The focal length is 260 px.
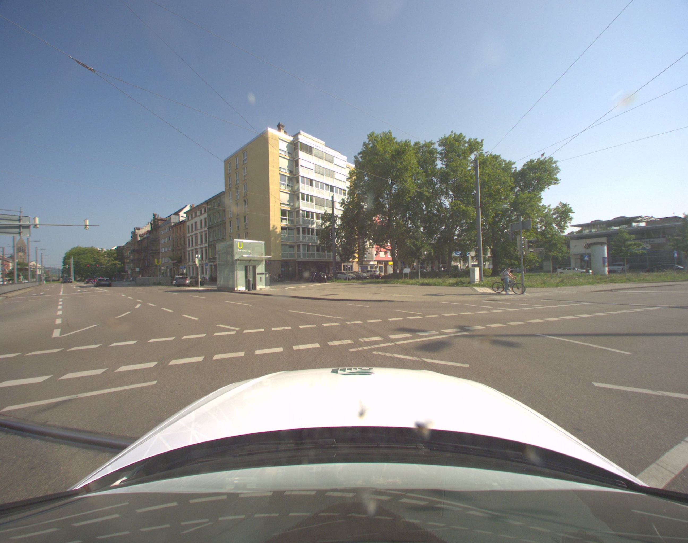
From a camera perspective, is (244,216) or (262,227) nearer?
(262,227)

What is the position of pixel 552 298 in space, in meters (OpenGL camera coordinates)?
(9.02, -1.23, -11.39)

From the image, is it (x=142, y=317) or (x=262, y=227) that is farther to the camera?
(x=262, y=227)

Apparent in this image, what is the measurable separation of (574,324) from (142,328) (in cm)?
1019

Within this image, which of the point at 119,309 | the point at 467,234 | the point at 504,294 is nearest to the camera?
the point at 119,309

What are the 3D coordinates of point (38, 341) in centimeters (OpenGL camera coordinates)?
(-631, -144, -522)

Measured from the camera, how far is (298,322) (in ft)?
21.7

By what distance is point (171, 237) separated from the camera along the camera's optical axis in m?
71.5

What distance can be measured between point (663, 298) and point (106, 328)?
18.7 meters

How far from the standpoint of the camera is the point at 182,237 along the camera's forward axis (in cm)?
6563

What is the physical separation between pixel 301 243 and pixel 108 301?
28914 mm

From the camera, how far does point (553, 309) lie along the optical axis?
807 cm

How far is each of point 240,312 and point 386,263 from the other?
54724 millimetres

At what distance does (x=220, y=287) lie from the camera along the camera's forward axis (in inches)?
859

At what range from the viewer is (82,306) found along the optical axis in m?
11.2

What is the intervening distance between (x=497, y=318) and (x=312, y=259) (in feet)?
128

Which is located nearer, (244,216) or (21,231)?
(21,231)

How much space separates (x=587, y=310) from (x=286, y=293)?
1382 cm

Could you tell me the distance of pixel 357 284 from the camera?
71.3 ft

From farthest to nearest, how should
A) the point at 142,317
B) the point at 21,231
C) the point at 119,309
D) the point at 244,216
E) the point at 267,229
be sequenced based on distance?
the point at 244,216 > the point at 267,229 > the point at 21,231 > the point at 119,309 > the point at 142,317

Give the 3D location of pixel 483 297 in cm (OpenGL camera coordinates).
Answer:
(628, -128, -1201)

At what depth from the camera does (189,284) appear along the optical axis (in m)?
33.2

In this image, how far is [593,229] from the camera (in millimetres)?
48699
